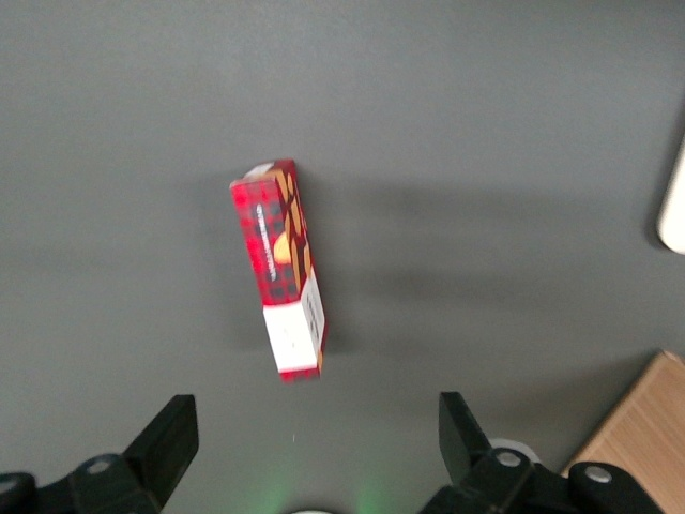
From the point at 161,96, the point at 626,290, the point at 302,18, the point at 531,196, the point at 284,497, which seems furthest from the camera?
the point at 284,497

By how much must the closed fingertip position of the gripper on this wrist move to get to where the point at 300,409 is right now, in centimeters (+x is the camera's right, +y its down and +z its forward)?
(-5.1, 15.3, 41.7)

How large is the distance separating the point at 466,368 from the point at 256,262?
324 millimetres

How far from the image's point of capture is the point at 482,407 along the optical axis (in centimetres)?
57.2

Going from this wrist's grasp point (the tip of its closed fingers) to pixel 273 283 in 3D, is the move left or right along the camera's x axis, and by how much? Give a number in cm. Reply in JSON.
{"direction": "left", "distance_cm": 5.6}

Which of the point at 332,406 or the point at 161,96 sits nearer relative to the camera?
the point at 161,96

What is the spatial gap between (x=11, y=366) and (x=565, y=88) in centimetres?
76.3

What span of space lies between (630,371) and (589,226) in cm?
22.2

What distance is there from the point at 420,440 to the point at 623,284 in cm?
33.9

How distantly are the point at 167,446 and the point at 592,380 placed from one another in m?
0.58

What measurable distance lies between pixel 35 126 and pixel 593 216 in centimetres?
61.8

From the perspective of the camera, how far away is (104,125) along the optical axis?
0.44 meters

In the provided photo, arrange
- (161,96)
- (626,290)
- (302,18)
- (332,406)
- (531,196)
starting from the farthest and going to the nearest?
(332,406), (626,290), (531,196), (161,96), (302,18)

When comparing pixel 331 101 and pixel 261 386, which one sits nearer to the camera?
pixel 331 101

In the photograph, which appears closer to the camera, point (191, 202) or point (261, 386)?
point (191, 202)

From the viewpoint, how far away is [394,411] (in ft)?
1.90

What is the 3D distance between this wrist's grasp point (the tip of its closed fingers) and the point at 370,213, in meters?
0.33

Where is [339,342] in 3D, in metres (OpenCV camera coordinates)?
(-0.007, 0.103, 0.537)

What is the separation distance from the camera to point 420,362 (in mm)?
546

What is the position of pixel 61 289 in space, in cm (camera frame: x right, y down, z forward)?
(-35.5, 3.4, 51.6)

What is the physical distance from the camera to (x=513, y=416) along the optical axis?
0.58 metres

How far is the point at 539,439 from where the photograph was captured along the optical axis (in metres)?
0.59

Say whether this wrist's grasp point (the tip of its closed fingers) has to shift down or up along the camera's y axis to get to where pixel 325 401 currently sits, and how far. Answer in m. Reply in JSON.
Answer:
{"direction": "down", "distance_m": 0.139}

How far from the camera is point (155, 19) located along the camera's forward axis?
0.40 metres

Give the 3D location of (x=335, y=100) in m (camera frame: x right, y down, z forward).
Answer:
(-0.010, -0.167, 0.425)

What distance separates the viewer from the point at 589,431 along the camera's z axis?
1.913ft

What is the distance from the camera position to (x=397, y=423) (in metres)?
0.59
